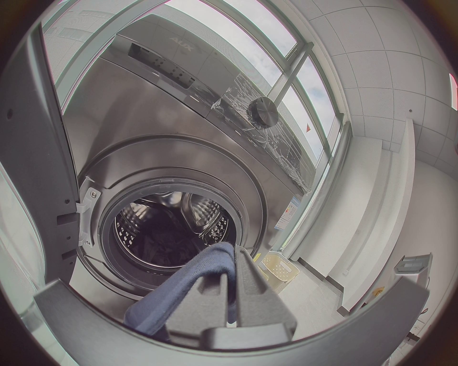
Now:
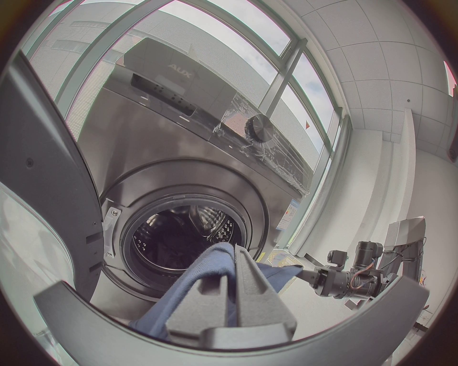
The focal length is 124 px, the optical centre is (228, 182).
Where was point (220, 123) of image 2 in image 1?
[220, 99]
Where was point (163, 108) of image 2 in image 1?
[160, 79]
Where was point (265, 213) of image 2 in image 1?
[263, 209]
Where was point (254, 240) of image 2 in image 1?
[250, 239]
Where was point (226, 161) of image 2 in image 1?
[224, 145]
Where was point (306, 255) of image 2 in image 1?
[299, 259]
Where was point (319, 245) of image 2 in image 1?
[312, 249]
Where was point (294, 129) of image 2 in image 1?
[295, 131]
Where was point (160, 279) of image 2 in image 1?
[144, 276]
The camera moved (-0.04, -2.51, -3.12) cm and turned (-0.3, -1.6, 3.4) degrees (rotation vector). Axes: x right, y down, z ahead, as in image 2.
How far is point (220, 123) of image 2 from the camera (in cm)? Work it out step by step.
Same point in image 1: (220, 99)
Lens distortion: too large to triangulate
Estimated depth ≈ 20.2 cm
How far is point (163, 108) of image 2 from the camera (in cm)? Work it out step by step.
Same point in image 1: (160, 79)
Lens distortion: too large to triangulate
Estimated depth ≈ 16.4 cm
